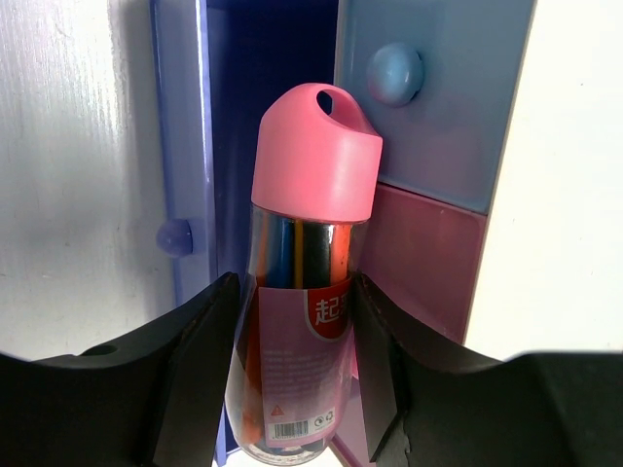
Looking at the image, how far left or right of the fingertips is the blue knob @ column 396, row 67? Right by 0.032 metres
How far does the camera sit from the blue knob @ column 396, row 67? ~0.117 metres
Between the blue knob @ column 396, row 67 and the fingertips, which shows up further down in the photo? The fingertips
